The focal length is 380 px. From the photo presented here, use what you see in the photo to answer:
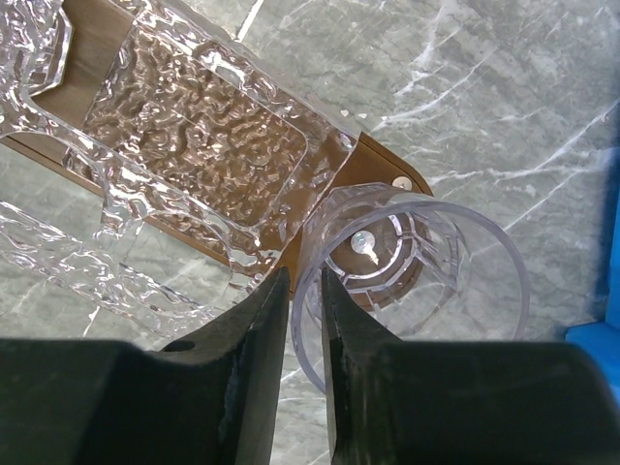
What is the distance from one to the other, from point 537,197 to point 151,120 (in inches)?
9.27

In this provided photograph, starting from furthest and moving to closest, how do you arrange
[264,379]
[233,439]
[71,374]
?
1. [264,379]
2. [233,439]
3. [71,374]

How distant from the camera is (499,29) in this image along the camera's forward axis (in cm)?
21.4

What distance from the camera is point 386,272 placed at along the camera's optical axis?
22.2cm

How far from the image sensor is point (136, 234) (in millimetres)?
228

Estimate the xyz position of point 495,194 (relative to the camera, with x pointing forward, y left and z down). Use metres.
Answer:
(0.244, -0.115, -0.023)

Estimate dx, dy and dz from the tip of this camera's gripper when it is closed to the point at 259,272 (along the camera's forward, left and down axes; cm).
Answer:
(6.8, 2.8, 0.6)

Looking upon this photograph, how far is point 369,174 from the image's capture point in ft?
0.672

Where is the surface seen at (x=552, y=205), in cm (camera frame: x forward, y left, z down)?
(25.1, -15.6, -1.6)

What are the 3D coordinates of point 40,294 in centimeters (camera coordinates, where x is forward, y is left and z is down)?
(23.4, 17.2, 4.0)

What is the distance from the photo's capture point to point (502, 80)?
0.223m

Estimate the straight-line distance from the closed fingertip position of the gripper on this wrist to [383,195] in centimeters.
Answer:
6.6

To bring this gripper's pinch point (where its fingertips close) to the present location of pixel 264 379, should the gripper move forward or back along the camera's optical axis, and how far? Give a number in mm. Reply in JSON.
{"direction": "back", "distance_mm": 63}

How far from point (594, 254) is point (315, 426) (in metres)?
0.237

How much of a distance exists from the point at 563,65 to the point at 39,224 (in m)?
0.323

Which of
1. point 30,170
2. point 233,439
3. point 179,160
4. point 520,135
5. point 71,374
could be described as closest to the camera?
point 71,374

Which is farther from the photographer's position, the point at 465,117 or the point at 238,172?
the point at 465,117

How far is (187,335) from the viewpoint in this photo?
0.271ft

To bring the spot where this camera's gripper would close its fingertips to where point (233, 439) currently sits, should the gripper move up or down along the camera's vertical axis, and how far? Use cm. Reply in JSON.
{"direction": "down", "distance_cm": 1.7}

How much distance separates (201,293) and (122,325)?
57 millimetres

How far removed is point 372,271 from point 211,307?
106mm

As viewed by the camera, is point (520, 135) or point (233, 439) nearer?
point (233, 439)

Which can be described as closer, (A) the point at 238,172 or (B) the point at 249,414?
(B) the point at 249,414

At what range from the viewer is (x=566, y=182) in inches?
9.71

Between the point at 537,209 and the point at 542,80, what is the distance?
0.264ft

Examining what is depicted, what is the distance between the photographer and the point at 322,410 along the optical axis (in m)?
0.282

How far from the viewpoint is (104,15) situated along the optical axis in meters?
0.170
